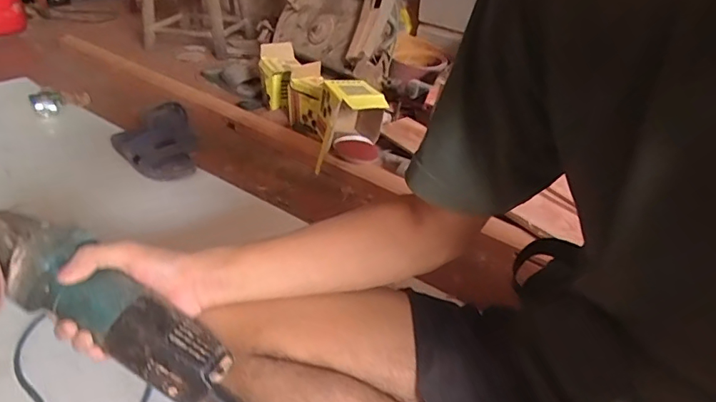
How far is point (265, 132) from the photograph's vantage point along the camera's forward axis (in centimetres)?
116.5

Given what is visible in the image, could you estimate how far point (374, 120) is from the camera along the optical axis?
3.795 feet

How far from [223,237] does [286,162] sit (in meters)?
0.226

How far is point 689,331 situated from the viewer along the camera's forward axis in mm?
303

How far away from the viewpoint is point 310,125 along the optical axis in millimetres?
1198

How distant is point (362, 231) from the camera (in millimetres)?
492

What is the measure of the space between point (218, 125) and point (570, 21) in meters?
1.023

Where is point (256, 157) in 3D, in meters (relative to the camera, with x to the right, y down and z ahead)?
(-0.222, -0.094, 1.072)

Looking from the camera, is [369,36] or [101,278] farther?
[369,36]

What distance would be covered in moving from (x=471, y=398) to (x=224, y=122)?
0.929 m

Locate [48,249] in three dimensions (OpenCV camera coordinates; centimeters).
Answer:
(-26.2, 4.1, 41.6)

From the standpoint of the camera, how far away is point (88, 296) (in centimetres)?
41.6

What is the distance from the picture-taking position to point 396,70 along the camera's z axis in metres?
1.396

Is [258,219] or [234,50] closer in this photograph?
[258,219]

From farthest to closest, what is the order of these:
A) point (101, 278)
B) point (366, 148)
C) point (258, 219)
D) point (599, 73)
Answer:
point (366, 148) > point (258, 219) > point (101, 278) > point (599, 73)

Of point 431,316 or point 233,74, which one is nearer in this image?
point 431,316

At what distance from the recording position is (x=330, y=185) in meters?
1.012

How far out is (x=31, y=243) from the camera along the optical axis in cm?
41.5

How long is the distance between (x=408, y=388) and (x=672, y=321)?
0.247 meters

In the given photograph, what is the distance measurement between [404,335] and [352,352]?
56 mm

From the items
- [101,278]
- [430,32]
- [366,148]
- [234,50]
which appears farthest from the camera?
[234,50]

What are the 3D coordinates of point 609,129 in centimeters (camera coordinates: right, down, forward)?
(15.2, -4.4, 29.6)

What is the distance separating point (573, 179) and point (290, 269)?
0.911 feet
